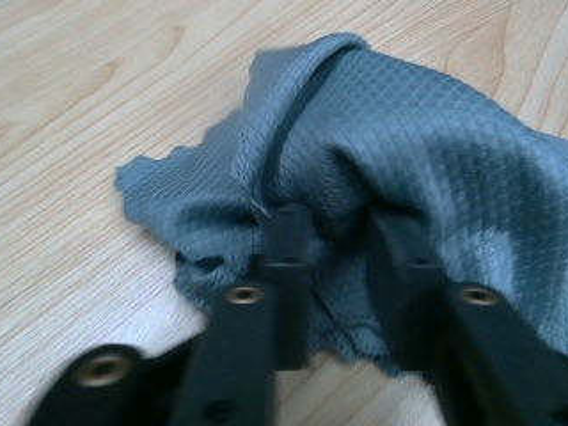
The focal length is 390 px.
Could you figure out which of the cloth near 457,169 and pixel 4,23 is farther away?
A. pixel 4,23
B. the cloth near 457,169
A

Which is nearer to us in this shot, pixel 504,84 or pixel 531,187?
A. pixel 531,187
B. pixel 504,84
A

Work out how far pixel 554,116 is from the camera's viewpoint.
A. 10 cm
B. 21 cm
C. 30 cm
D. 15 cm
D

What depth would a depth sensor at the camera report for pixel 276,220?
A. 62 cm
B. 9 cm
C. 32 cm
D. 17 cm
B

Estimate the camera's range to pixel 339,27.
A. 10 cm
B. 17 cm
B

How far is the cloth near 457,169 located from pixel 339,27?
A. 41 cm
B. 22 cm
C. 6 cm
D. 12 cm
D

